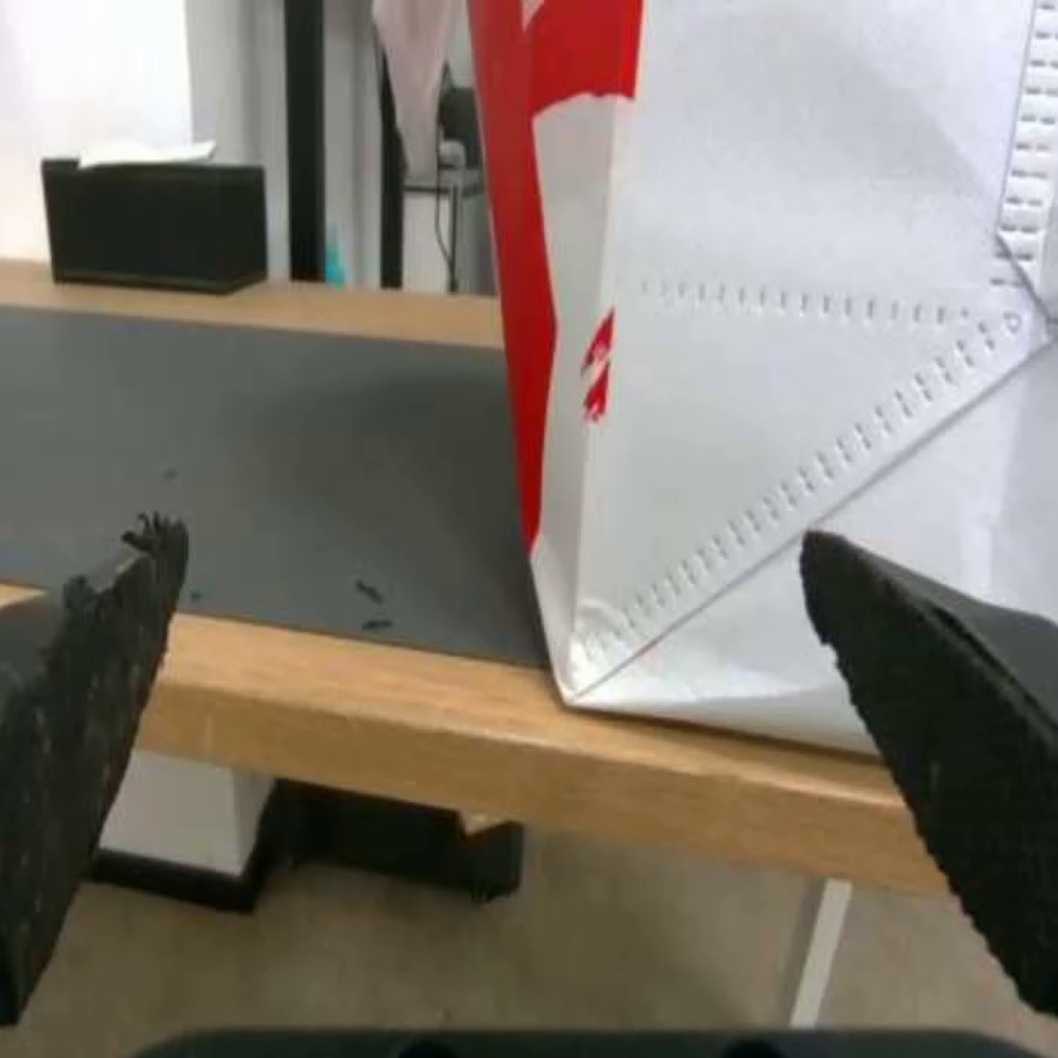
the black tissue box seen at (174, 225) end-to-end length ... 230 millimetres
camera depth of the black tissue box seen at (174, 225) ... 770 millimetres
